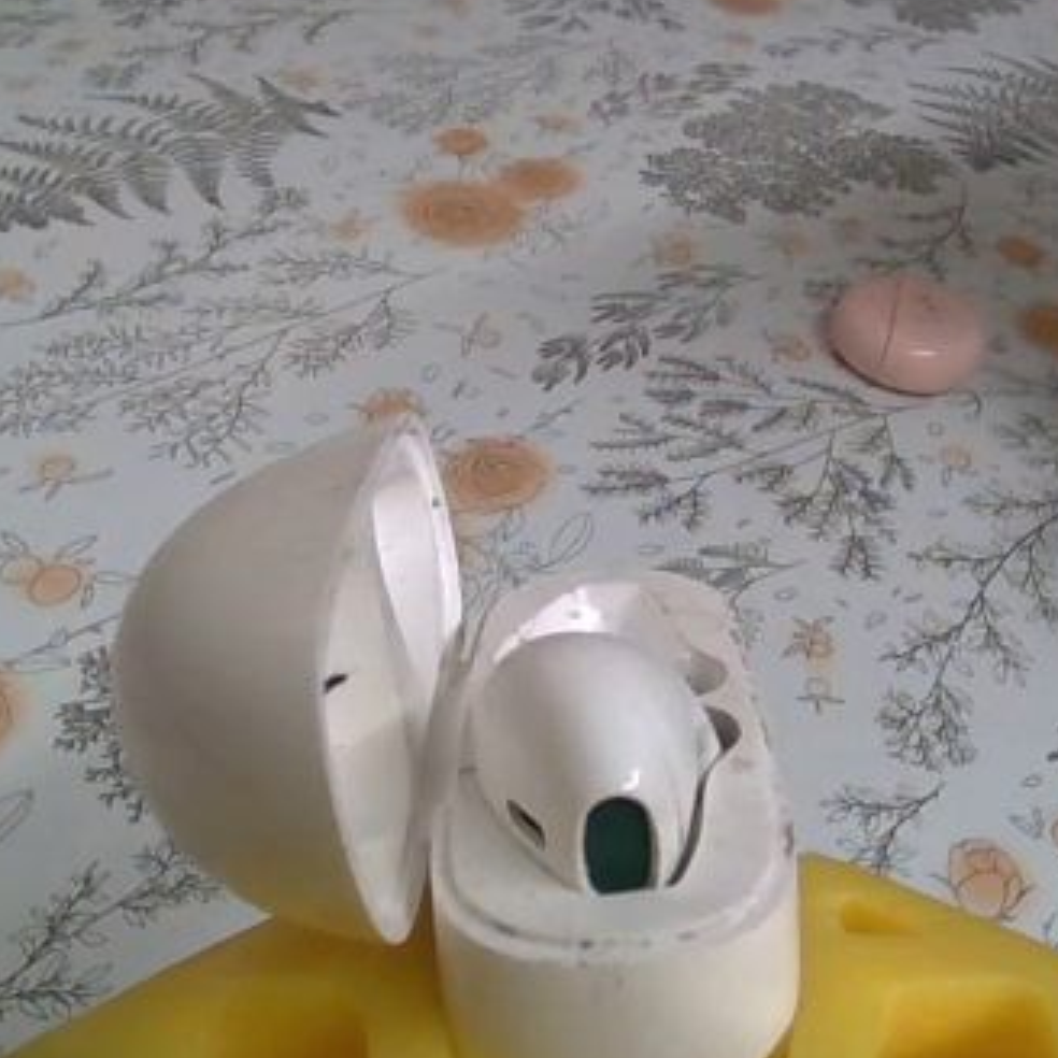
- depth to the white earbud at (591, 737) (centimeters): 7
